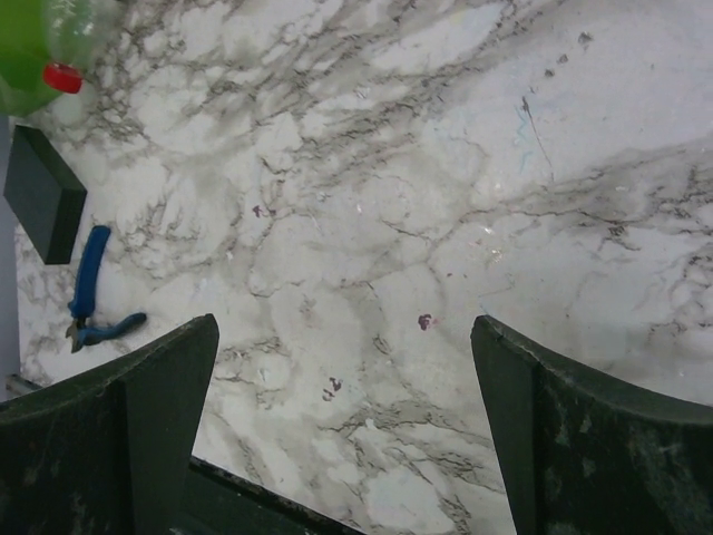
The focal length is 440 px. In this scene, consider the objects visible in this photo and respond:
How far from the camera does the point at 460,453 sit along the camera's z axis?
0.770 ft

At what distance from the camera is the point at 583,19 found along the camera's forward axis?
191 mm

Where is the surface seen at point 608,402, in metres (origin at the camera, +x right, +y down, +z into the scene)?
(0.043, 0.023, 0.074)

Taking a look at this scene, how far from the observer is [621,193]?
18.6 cm

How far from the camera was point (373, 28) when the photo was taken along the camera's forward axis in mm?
255

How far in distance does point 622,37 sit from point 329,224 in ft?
0.582

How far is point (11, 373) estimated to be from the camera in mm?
664

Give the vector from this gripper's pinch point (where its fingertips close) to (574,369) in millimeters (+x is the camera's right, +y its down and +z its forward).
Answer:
(53, 2, -55)

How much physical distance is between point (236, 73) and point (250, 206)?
0.102 metres

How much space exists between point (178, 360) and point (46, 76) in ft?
1.466

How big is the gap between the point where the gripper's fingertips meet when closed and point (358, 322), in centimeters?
12.2

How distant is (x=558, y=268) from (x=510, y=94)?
0.087 m

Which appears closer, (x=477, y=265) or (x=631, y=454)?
(x=631, y=454)

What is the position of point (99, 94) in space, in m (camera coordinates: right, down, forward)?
(-0.273, -0.185, 0.452)

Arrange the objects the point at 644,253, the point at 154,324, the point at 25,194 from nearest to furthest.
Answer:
1. the point at 644,253
2. the point at 154,324
3. the point at 25,194

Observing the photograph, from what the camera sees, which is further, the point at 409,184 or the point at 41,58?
the point at 41,58

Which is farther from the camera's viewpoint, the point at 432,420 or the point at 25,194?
the point at 25,194

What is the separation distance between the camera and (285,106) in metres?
0.298

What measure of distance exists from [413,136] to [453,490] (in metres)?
0.197

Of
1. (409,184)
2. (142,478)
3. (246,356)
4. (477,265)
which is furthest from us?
(246,356)

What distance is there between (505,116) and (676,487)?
0.190m

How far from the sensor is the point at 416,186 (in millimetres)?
243

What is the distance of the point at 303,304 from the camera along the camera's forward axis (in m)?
0.297

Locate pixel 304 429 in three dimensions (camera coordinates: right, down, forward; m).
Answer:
(-0.038, 0.110, 0.301)

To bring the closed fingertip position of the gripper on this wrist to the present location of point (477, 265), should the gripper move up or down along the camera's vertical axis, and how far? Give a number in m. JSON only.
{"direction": "up", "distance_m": 0.022}

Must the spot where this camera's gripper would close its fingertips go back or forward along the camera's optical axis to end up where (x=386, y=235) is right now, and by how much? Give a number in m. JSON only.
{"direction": "forward", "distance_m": 0.107}

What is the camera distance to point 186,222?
1.217 feet
